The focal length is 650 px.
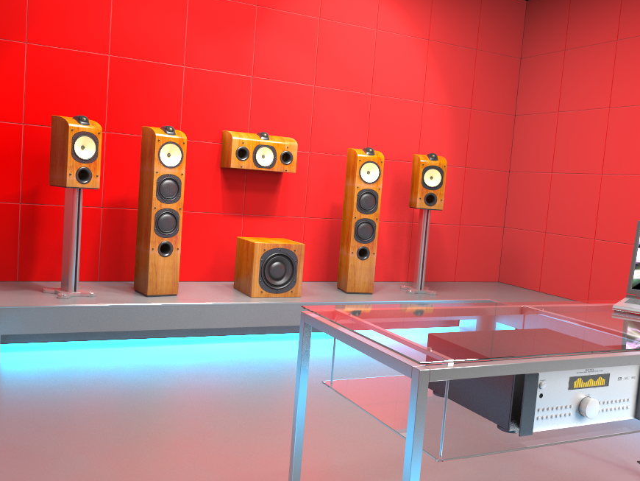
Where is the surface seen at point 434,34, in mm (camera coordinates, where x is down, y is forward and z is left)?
(-1684, 5363, -938)

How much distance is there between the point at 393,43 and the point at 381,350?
423 centimetres

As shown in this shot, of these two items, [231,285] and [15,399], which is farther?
[231,285]

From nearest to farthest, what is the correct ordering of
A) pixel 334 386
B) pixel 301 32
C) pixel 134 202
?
pixel 334 386 < pixel 134 202 < pixel 301 32

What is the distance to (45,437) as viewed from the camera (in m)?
2.43

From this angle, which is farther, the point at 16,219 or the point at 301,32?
the point at 301,32

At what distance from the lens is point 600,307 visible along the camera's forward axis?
2.12 metres

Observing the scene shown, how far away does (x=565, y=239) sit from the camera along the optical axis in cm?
529

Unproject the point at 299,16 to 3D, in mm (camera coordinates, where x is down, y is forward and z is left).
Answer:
(-1652, 4816, 155)

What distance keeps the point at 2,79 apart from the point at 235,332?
84.0 inches

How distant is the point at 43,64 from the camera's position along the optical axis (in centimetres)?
409

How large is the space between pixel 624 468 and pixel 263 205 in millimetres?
3022

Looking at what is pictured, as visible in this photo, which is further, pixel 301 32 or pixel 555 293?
pixel 555 293

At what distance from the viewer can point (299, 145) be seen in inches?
194

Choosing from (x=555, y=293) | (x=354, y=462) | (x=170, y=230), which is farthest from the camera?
(x=555, y=293)

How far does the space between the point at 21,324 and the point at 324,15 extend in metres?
3.05

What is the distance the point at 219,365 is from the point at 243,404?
613mm

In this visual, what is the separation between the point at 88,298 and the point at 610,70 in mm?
4069

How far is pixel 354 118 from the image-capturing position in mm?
5119

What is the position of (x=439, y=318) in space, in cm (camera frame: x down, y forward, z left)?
(21, 173, -32)

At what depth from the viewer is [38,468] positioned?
7.15 feet

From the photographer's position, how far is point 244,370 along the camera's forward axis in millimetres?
3483

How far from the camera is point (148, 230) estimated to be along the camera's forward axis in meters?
3.97
